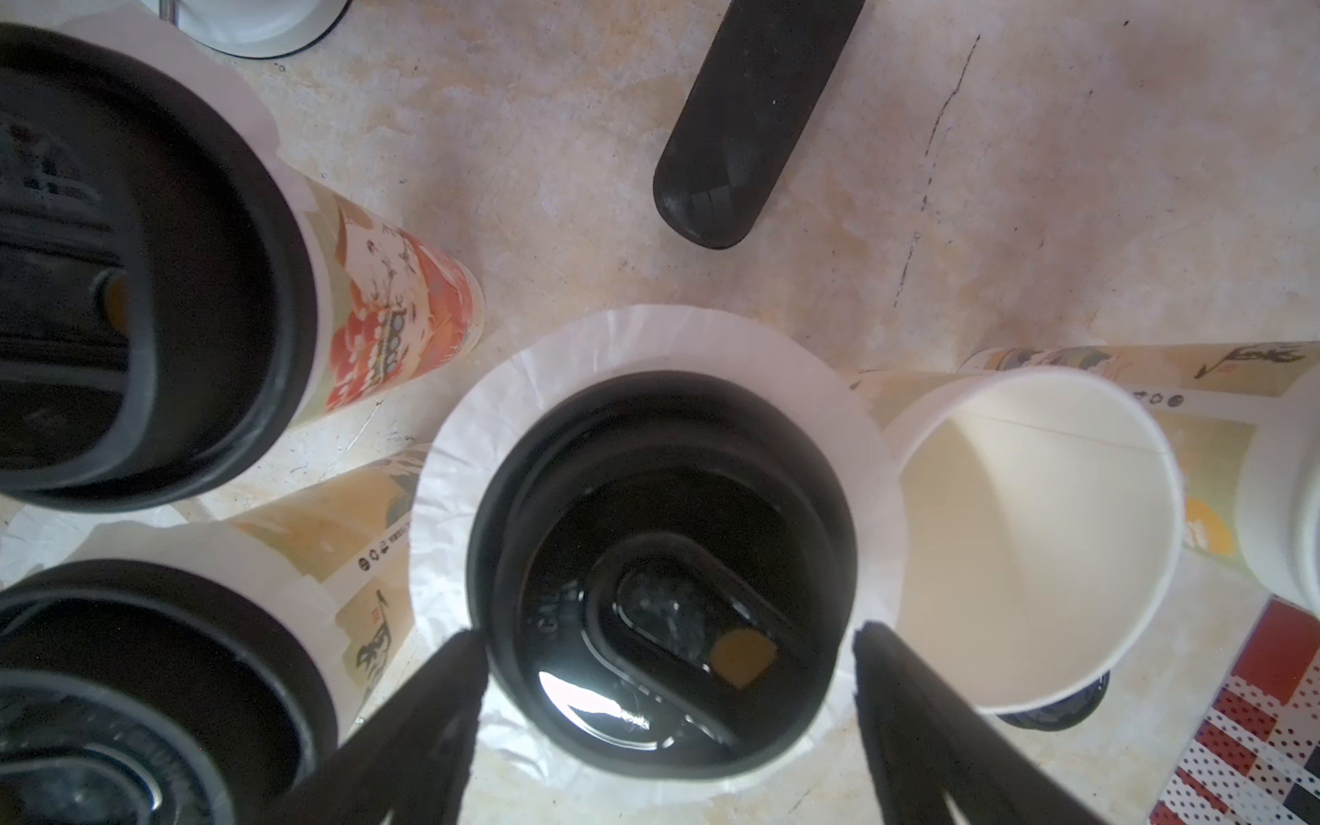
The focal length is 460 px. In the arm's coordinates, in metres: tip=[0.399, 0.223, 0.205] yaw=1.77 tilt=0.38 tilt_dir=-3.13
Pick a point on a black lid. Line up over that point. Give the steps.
Black lid: pixel (661, 564)
Going straight down, the gripper lands at: (667, 669)
Gap right in the image: about -0.001 m
Gap up in the image: about 0.021 m
Image right, in the arm's axes = (cos(yaw), sin(yaw)) = (cos(1.77), sin(1.77)) = (-0.198, 0.980)
Image up, in the arm's axes = (-sin(yaw), cos(yaw)) = (-0.980, -0.198)
Move = gap right * image right + gap up * image up = -0.001 * (-0.198, 0.980) + 0.021 * (-0.980, -0.198) = (-0.020, -0.005) m
Goal = tip + move = (0.399, 0.223) + (-0.020, -0.005) = (0.379, 0.218) m
Distance to move = sqrt((-0.020)^2 + (-0.005)^2) = 0.021 m
Lined up before moving (within 0.02 m)? 0.021 >= 0.02, so no
